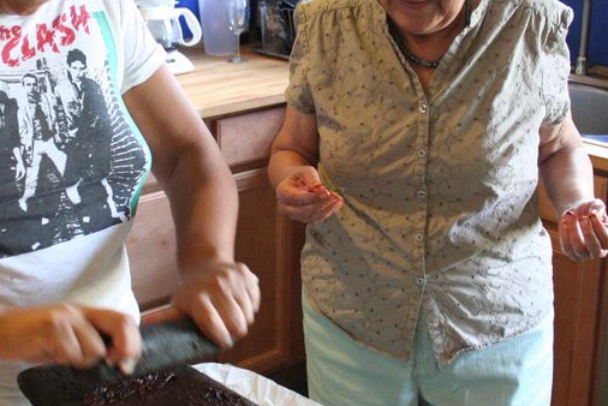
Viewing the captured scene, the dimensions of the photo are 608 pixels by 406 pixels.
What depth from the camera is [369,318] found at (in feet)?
5.53

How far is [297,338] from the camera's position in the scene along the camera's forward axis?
2958mm

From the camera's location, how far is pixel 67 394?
3.80ft

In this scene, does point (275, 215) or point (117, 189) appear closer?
point (117, 189)

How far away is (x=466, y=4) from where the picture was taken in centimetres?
168

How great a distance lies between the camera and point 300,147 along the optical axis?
71.0 inches

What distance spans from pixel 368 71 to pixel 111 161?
1.71 ft

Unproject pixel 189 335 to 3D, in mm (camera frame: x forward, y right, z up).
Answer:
(1085, -111, -128)

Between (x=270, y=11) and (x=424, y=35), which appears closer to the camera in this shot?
(x=424, y=35)

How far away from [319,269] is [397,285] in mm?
142

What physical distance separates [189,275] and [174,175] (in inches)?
8.0

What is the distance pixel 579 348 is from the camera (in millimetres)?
2418

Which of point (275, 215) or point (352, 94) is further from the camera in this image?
point (275, 215)

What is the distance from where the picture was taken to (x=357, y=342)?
171 cm

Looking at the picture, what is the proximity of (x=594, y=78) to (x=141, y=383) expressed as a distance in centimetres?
190

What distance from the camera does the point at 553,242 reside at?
2.42 meters

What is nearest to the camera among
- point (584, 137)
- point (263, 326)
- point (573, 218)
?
point (573, 218)

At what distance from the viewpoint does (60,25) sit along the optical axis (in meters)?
1.24

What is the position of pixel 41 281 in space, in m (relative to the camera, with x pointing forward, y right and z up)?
(1.24, -0.29, -0.09)

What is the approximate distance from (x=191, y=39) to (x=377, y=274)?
1561 mm

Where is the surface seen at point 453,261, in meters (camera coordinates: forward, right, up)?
(1.66, 0.22, -0.08)

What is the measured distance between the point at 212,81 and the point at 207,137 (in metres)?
1.39

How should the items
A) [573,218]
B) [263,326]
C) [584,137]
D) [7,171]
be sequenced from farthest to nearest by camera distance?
[263,326] > [584,137] > [573,218] > [7,171]
